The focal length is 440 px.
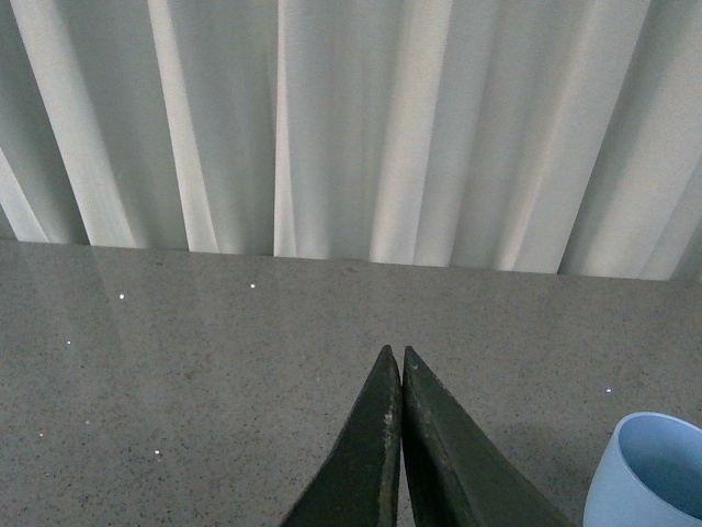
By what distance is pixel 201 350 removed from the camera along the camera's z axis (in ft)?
1.627

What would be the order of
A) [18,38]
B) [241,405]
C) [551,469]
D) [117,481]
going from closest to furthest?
[117,481] < [551,469] < [241,405] < [18,38]

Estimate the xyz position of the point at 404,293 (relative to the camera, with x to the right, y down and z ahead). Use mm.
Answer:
(75, 33, 610)

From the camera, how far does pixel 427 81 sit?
510 mm

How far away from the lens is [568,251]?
0.667 m

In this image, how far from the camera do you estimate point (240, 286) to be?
61.4 cm

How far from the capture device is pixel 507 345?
0.522 m

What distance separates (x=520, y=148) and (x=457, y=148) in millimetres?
88

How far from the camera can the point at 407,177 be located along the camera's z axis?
0.586 metres

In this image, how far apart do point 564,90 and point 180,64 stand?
453 millimetres

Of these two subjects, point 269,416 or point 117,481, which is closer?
point 117,481

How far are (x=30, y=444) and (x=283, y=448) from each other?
22.3cm

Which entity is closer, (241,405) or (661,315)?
(241,405)

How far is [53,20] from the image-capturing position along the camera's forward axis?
505 mm

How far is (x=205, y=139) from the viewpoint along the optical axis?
0.574 meters

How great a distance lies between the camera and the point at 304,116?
54.9 cm

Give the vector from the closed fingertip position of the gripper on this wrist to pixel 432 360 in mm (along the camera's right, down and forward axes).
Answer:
(84, 81, 393)

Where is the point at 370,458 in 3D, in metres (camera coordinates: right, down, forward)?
(0.003, 0.028, 0.065)

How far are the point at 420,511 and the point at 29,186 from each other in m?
0.761

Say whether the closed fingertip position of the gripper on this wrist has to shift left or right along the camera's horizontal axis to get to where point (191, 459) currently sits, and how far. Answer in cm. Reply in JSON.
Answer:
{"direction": "left", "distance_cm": 14.6}

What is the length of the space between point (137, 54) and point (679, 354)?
75.9 cm

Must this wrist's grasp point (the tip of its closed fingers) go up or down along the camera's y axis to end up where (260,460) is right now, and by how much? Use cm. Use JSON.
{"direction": "down", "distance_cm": 14.3}

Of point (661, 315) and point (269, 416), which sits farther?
point (661, 315)

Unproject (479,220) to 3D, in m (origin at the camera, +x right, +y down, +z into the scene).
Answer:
(0.191, -0.073, 0.644)

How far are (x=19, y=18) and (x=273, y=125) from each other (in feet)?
1.025

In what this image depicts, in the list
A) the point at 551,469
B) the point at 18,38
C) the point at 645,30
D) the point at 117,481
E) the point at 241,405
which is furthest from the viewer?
the point at 18,38

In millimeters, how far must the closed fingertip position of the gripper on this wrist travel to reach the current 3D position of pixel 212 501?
313
